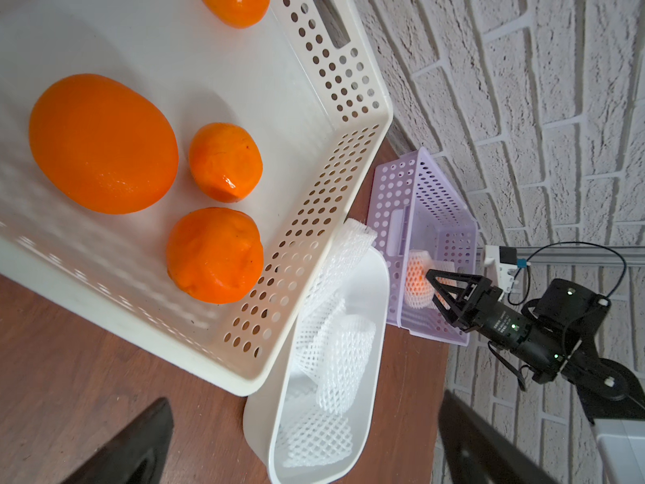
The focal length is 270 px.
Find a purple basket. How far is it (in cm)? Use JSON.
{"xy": [441, 232], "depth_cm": 65.6}
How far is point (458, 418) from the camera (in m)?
0.081
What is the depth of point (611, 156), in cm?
42.7
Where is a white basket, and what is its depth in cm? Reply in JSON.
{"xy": [210, 71], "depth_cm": 25.4}
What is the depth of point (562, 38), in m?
0.316
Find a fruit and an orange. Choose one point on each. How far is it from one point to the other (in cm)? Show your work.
Fruit: at (226, 162), depth ≈ 21.7 cm
Orange: at (102, 142), depth ≈ 15.3 cm
Gap across the image ≈ 5.1 cm
Depth gap = 21.7 - 15.3 = 6.4 cm
Total distance = √(gap across the image² + depth gap²) = √(5.1² + 6.4²) = 8.2 cm
